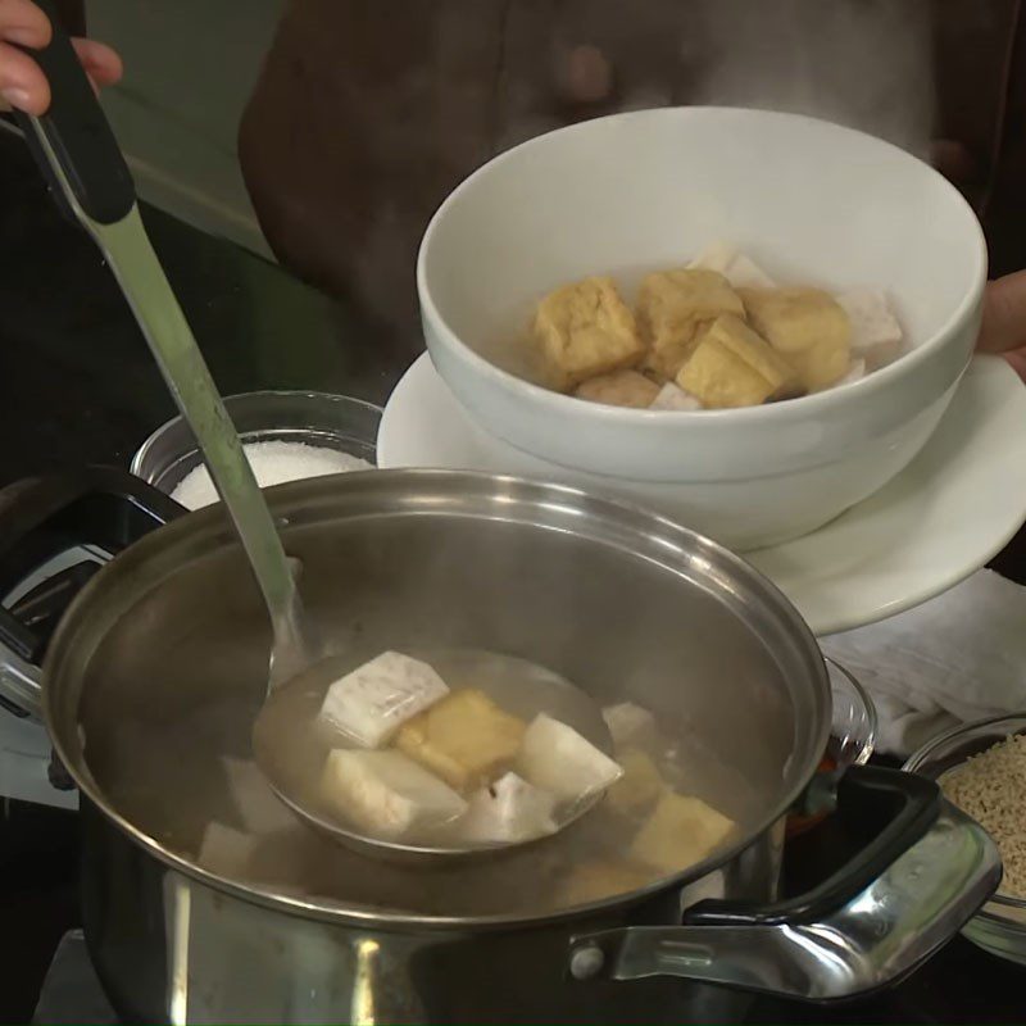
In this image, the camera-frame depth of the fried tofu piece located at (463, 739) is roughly 59.6 centimeters.
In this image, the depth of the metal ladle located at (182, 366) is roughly 58.9 centimeters.
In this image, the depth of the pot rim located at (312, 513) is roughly 62.7 centimeters.
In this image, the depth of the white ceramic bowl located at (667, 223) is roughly 73.6 centimeters.
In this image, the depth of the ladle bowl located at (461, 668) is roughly 64.1 centimeters.
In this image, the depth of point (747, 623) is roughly 59.1 centimeters.
